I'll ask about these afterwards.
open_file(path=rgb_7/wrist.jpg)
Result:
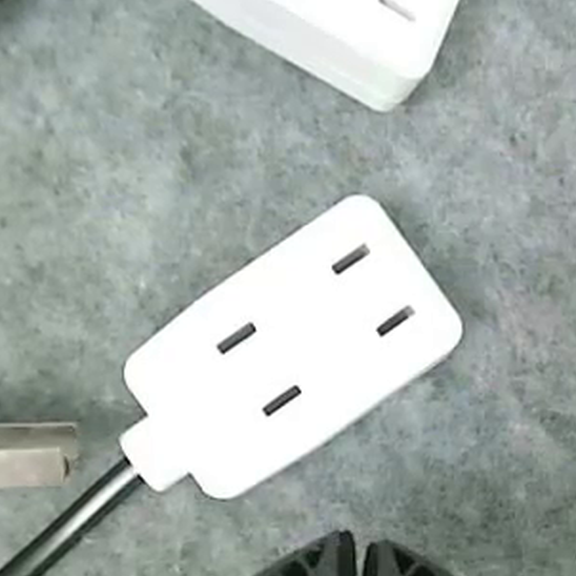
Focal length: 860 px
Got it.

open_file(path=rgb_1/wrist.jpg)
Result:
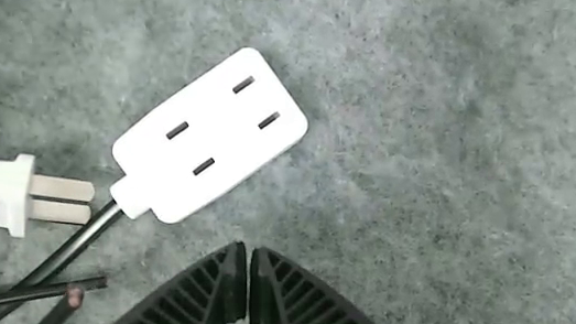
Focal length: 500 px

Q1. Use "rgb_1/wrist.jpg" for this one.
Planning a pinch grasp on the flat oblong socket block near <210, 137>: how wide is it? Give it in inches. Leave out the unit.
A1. 1.2

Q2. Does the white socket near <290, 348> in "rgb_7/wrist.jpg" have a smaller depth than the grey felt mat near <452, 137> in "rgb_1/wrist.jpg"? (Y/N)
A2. Y.

